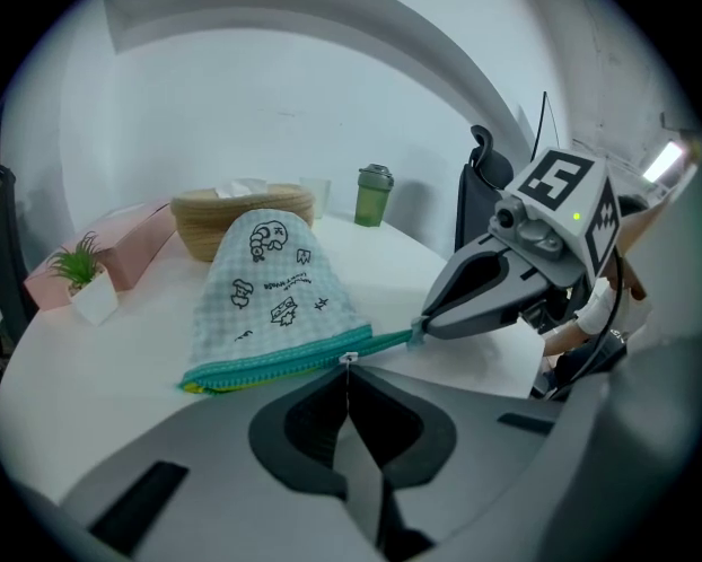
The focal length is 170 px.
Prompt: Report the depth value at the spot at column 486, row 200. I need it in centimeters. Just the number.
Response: 46.0

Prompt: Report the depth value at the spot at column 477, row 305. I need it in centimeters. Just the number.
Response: 11.1

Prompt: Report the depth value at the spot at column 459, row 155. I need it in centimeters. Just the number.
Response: 66.5

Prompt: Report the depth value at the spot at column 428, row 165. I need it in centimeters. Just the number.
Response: 64.0

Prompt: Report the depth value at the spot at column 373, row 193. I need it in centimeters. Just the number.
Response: 38.3

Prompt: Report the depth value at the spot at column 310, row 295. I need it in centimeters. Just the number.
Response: 15.6

